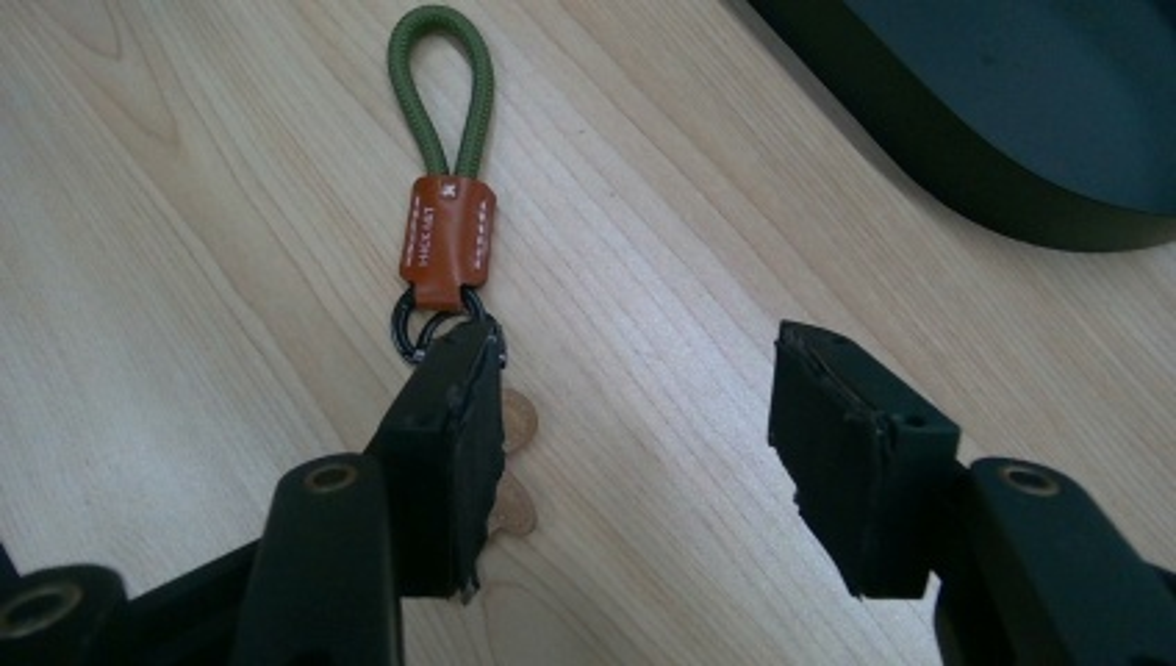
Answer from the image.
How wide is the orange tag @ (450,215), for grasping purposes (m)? 0.024 m
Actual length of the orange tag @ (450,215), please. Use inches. 1.6 in
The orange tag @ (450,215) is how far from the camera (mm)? 176 mm
